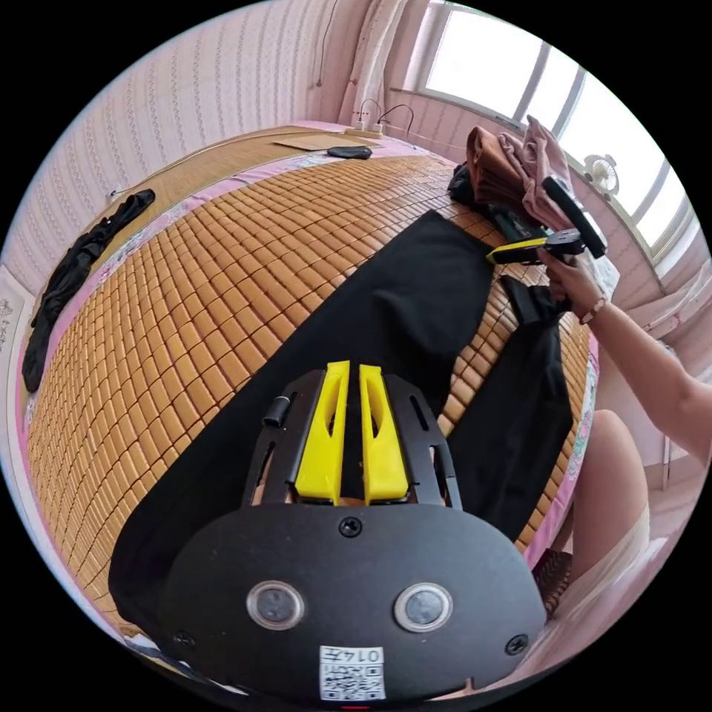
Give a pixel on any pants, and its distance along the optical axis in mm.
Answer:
(386, 312), 258mm
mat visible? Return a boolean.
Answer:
True
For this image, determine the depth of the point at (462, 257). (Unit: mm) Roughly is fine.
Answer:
325mm
